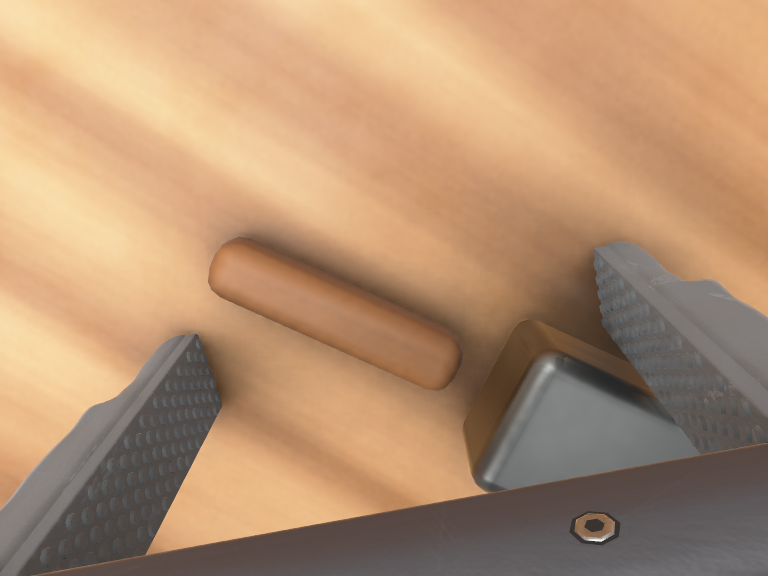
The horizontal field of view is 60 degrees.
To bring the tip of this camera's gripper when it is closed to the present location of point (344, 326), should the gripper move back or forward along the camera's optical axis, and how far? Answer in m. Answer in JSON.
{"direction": "back", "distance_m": 0.019}

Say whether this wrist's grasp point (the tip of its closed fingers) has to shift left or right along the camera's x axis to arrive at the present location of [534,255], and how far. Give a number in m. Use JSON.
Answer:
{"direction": "right", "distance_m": 0.036}

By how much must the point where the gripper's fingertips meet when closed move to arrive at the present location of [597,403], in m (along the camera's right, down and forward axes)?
(0.045, 0.015, -0.033)

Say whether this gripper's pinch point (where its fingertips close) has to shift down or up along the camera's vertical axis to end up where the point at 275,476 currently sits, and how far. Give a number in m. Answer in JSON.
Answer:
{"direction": "down", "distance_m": 0.046}

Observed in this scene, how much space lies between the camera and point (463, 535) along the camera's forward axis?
0.223 ft

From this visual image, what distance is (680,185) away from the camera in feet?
0.559

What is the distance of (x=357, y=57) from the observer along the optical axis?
0.162 meters

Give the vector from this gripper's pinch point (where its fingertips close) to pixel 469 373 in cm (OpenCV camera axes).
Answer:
(2.0, 1.3, 0.4)

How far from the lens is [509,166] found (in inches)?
6.69

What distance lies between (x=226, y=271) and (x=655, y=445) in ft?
0.364

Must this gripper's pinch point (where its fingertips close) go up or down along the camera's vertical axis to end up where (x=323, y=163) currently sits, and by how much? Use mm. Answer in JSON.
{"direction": "up", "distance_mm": 44}

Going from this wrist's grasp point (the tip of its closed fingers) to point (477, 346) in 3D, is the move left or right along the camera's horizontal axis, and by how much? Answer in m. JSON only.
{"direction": "right", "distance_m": 0.022}

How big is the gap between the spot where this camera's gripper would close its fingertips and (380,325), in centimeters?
2.0

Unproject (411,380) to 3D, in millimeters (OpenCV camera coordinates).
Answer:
(7, 24, 171)

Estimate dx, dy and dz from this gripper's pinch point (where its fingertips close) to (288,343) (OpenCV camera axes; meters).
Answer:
(-0.031, 0.004, 0.002)

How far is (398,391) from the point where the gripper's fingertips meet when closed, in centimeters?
1.9

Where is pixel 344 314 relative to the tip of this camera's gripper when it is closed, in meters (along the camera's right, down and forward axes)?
(-0.014, -0.005, -0.019)

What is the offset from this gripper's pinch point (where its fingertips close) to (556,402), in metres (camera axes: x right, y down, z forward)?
(0.036, 0.015, -0.033)
